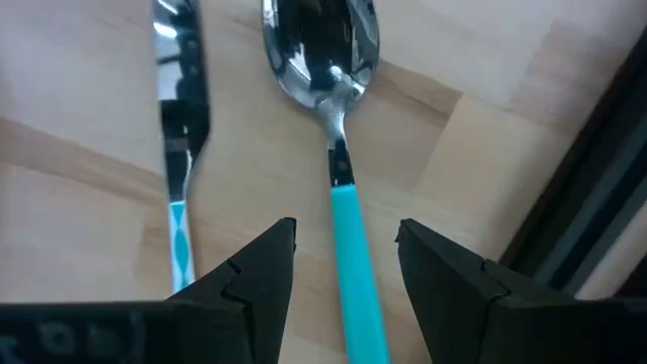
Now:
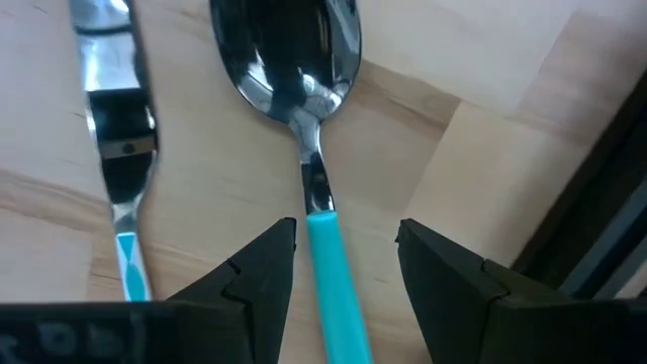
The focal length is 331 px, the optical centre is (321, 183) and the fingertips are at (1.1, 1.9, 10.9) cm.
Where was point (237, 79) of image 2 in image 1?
[277, 71]
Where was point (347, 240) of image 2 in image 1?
[365, 215]
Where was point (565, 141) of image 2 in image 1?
[552, 131]
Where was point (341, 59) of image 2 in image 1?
[362, 46]
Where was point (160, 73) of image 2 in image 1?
[215, 70]
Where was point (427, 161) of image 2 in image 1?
[432, 146]
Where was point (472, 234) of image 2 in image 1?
[473, 218]
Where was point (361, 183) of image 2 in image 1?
[378, 164]
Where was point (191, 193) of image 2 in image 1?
[234, 170]
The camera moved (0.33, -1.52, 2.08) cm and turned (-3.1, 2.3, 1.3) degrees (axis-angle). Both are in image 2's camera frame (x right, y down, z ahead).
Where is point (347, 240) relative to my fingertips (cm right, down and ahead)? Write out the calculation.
Same point in image 1: (365, 215)
Lens distortion: small
Without the rotation = (365, 215) rotated by (3.1, -2.3, -1.3) degrees = (352, 196)
Parallax in y = 196 - 240 = -44 px
Pixels from centre = 196 - 183 = 13 px
Depth = (focal length * move down - pixels from centre * move ahead) / parallax = (331 * (-1.52) - 13 * 2.08) / (-44) = (-503.12 - 27.04) / (-44) = -530.16 / (-44) = 12.0 cm
Right of the camera = (x - centre x) * depth / focal length = (347 - 321) * 12.0 / 331 = 0.9 cm
Down from the camera = (y - centre y) * depth / focal length = (240 - 183) * 12.0 / 331 = 2.1 cm
Offset = (right, down, depth) - fingertips = (0.9, 2.1, 12.0) - (1.1, 1.9, 10.9) = (-0.2, 0.2, 1.1) cm
Would the fingertips close on that exact spot? maybe
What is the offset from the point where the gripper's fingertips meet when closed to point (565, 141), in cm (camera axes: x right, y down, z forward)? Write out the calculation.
Same point in image 1: (552, 131)
Lens distortion: small
Without the rotation = (552, 131) rotated by (3.1, -2.3, -1.3) degrees = (534, 109)
Parallax in y = 109 - 141 = -32 px
Pixels from centre = 109 - 183 = -74 px
Depth = (focal length * move down - pixels from centre * move ahead) / parallax = (331 * (-1.52) - (-74) * 2.08) / (-32) = (-503.12 - (-153.92)) / (-32) = -349.2 / (-32) = 10.9 cm
Right of the camera: about 8.2 cm
Down from the camera: about -1.4 cm
Offset = (right, down, depth) - fingertips = (8.2, -1.4, 10.9) - (1.1, 1.9, 10.9) = (7.1, -3.3, 0.0) cm
Would the fingertips close on that exact spot? no
